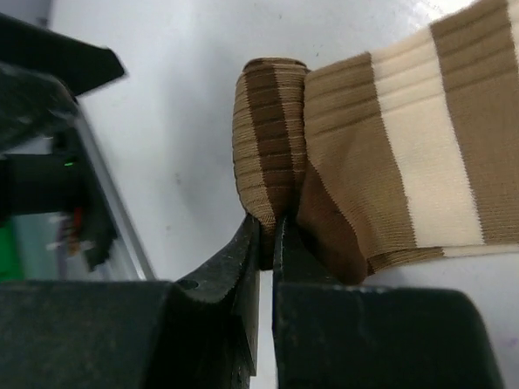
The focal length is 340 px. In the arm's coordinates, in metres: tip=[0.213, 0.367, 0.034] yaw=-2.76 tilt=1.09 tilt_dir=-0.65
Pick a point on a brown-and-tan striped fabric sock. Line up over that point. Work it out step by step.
Brown-and-tan striped fabric sock: at (430, 129)
Spot straight below the gripper: (299, 216)
Gap right in the image ≈ 0.063 m
Gap up in the image ≈ 0.035 m
Image right, in the arm's axes = (cos(yaw), sin(yaw)) = (cos(-2.76), sin(-2.76)) = (-0.928, -0.372)
Image up, in the arm's axes = (-sin(yaw), cos(yaw)) = (0.372, -0.928)
Move = gap right · image right + gap up · image up = 0.063 · (-0.928, -0.372) + 0.035 · (0.372, -0.928) = (-0.045, -0.056) m
Goal = tip + move = (0.213, 0.367) + (-0.045, -0.056) = (0.168, 0.311) m
Length of the move = √((-0.045)² + (-0.056)²) = 0.072 m
Lined up already (within 0.02 m)? 0.072 ≥ 0.02, so no
